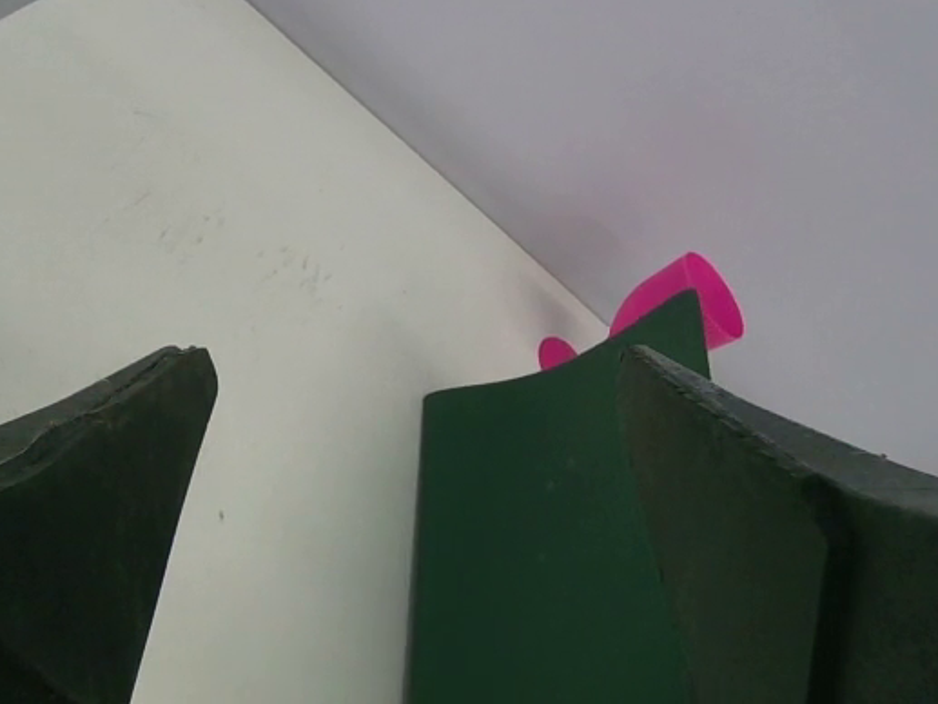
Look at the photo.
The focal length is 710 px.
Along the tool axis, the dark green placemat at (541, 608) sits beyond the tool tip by 0.020m.
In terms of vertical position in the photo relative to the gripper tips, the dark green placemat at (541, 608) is further down.
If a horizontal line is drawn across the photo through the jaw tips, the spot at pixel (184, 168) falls above it.
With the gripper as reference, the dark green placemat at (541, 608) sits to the right.
